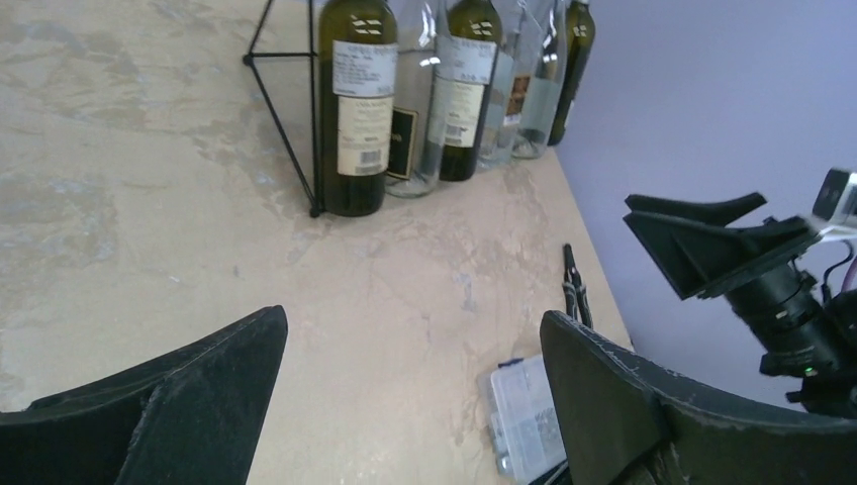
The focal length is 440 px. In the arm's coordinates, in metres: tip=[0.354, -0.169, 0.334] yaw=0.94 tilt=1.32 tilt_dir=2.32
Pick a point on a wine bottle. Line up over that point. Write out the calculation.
Wine bottle: pixel (468, 47)
Where the gripper would land: (215, 390)
Error right in the picture ≈ 0.161 m
Error up in the picture ≈ 0.364 m
Picture right, in the arm's axes = (cos(yaw), sin(yaw)) = (cos(0.94), sin(0.94)) = (0.590, 0.808)
Picture up, in the arm's axes = (-sin(yaw), cos(yaw)) = (-0.808, 0.590)
Move = error right × picture right + error up × picture up = 0.161 × (0.590, 0.808) + 0.364 × (-0.808, 0.590) = (-0.199, 0.345) m
Goal = tip + move = (0.354, -0.169) + (-0.199, 0.345) = (0.155, 0.176) m
Distance to move = √((-0.199)² + 0.345²) = 0.398 m
Lined up before moving (within 0.02 m)? 0.398 ≥ 0.02, so no
